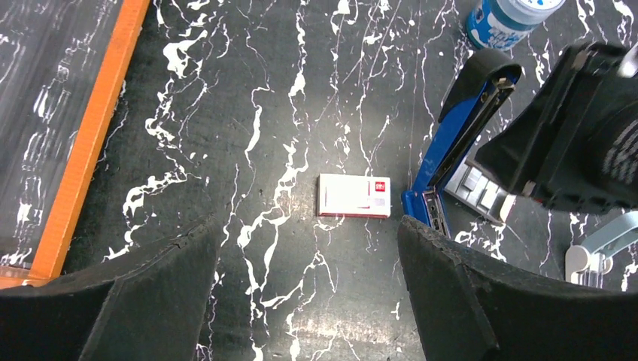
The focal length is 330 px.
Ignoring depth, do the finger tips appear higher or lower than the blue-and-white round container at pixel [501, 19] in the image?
lower

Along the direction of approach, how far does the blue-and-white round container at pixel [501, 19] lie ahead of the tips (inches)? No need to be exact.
~10 in

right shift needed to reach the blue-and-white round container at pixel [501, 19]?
yes

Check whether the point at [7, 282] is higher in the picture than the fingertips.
no

